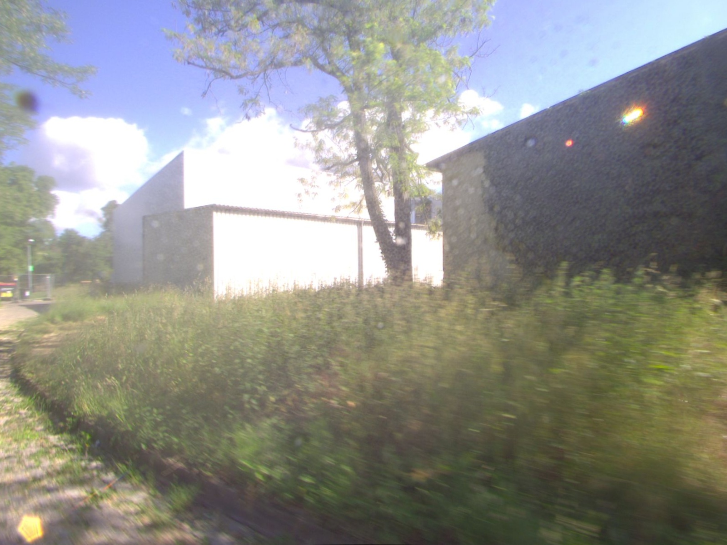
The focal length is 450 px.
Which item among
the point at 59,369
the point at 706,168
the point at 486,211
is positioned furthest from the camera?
the point at 486,211

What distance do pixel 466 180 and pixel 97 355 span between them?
9.50m

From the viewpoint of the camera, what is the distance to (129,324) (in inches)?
261

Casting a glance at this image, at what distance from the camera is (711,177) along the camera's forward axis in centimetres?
785

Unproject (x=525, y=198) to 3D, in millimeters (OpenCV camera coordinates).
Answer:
(3864, -1679, 10626)

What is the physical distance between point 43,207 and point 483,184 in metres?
78.3

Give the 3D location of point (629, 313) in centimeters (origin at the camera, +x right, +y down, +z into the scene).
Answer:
(213, 32, 356)

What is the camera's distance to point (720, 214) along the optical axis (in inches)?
297

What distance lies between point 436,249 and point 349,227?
635 cm

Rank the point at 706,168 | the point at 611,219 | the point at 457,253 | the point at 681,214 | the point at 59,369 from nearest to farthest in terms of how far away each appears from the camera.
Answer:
the point at 59,369 → the point at 706,168 → the point at 681,214 → the point at 611,219 → the point at 457,253

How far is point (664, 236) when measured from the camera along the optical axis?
8252 mm

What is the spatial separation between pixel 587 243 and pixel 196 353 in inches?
314

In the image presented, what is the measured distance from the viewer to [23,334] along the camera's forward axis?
12773 millimetres

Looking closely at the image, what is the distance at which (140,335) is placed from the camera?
21.6 ft

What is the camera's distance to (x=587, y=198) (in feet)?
31.2

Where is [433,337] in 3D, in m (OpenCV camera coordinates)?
(0.62, 0.55, 3.92)

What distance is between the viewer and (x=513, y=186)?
10.8 metres

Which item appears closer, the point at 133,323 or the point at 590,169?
the point at 133,323

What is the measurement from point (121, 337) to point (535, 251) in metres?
8.63

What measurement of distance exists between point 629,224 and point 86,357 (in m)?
9.74

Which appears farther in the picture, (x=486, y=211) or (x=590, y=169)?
(x=486, y=211)

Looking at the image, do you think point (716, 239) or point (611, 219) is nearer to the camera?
point (716, 239)

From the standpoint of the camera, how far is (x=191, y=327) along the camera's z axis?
218 inches
